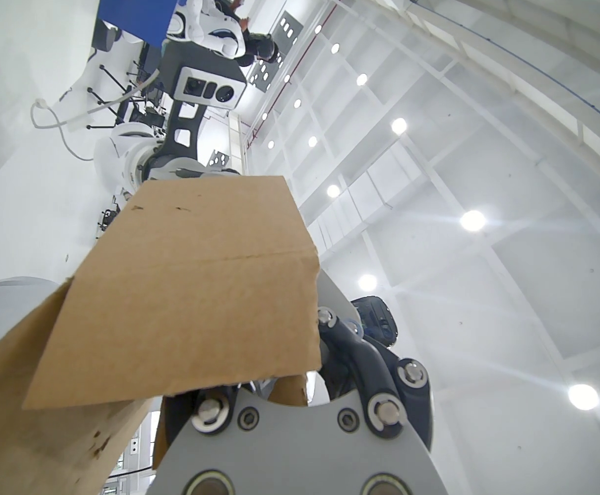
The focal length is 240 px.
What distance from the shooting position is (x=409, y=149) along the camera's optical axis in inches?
182.86

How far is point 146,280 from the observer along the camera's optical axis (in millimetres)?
63

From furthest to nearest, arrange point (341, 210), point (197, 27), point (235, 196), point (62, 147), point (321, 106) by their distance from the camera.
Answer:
point (321, 106) → point (341, 210) → point (62, 147) → point (197, 27) → point (235, 196)

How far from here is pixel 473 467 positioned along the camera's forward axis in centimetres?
296.0

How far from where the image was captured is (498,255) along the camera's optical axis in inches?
131.20

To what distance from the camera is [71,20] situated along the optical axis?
0.329m

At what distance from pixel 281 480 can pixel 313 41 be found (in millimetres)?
9943

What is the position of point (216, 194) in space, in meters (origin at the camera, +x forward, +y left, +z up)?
(0.109, 0.039, 0.025)

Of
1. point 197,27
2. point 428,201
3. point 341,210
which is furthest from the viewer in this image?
point 341,210

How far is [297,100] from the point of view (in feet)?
25.441

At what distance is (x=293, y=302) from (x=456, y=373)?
176.68 inches

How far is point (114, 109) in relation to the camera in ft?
11.653

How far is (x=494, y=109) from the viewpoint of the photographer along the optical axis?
3.681 meters

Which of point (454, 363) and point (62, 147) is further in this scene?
point (454, 363)

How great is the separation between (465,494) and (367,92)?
777.6 centimetres

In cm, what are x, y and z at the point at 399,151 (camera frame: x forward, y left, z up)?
(486.7, -205.1, 197.6)

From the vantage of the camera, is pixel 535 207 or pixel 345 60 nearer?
pixel 535 207

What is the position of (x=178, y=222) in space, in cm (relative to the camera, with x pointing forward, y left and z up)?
(8.6, 4.5, 0.9)

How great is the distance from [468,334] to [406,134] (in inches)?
152.94

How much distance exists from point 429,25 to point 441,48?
0.463 metres

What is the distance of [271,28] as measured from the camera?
21.977 ft

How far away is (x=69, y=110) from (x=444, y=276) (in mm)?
5282
